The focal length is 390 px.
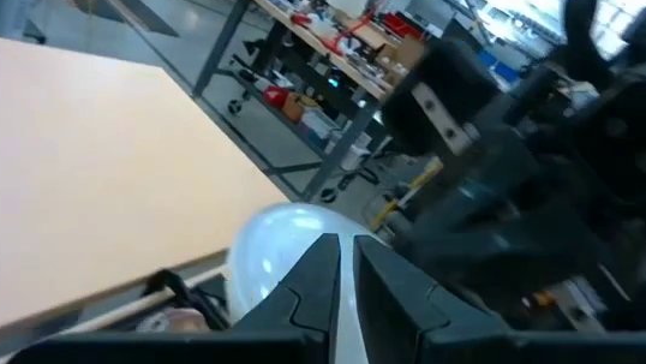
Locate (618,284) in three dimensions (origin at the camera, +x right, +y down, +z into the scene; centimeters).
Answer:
(11.4, 3.9, 15.1)

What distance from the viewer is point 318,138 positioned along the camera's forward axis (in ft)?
8.211

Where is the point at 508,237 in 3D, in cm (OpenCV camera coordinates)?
(6.6, 2.0, 13.9)

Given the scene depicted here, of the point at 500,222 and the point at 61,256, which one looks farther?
the point at 61,256

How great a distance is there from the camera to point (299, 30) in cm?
223.1

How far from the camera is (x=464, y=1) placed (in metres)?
5.085

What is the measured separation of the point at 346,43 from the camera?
2.262m

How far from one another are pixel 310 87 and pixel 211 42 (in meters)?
1.748

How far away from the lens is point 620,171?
0.520 feet

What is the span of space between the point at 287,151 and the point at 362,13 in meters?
1.113

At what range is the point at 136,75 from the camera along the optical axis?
109.1 cm

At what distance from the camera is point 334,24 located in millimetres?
2364

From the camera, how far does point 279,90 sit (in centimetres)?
268.5

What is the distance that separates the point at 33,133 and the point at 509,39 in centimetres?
549.1

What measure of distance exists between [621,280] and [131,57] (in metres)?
3.014

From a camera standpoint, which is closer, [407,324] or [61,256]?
[407,324]

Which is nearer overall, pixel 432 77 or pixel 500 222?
pixel 500 222
